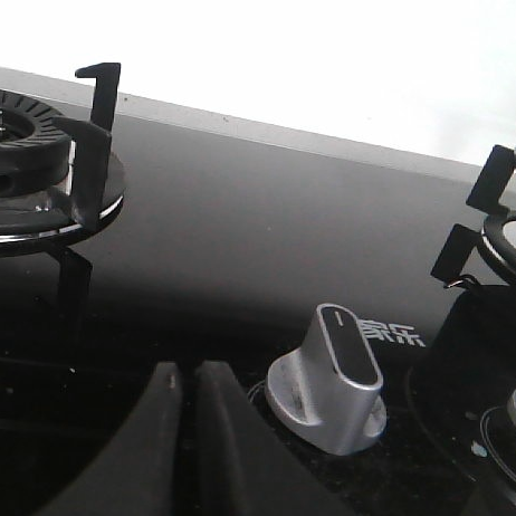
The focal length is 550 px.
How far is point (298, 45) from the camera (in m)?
0.554
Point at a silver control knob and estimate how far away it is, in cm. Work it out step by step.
Location: (323, 385)
Edges: (298, 434), (369, 345)
Span in pixels = sqrt((369 - 298)^2 + (434 - 345)^2) = 114 px
Actual span ≈ 3.8 cm
Depth = focal length * actual span / span in pixels = 550 * 3.8 / 114 = 18.3 cm
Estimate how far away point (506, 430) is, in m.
0.218
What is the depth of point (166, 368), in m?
0.111
